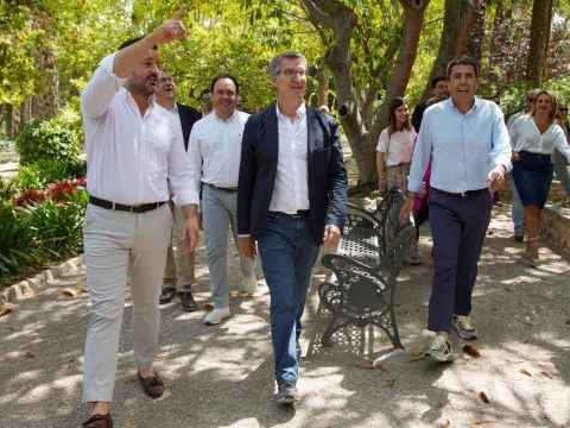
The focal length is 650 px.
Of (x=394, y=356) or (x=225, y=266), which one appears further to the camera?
(x=225, y=266)

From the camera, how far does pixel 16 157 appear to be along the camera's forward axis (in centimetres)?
3404

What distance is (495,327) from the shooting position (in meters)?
5.55

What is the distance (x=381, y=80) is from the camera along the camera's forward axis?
44.0 ft

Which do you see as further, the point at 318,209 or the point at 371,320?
the point at 371,320

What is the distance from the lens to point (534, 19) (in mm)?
13314

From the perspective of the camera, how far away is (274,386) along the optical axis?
14.3ft

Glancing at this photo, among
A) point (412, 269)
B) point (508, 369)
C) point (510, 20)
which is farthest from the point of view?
point (510, 20)

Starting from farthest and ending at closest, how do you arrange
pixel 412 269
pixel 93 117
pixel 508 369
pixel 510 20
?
pixel 510 20
pixel 412 269
pixel 508 369
pixel 93 117

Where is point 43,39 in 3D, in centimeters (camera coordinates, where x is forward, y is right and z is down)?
(1351, -495, -357)

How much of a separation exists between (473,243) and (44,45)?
39.1 feet

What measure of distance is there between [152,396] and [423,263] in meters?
4.30

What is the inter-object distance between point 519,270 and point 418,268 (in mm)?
1153

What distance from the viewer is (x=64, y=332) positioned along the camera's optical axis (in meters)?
5.69

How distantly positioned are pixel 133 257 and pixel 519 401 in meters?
2.57

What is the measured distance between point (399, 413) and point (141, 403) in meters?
1.60

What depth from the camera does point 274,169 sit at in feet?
12.9

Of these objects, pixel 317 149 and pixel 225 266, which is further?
pixel 225 266

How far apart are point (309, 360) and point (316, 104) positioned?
21145 millimetres

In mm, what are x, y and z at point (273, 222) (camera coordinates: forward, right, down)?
(4002, -69, 55)

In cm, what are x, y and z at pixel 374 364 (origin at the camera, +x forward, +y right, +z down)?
(469, 65, 109)

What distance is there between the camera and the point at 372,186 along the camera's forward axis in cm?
1200

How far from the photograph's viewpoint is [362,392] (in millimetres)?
4225
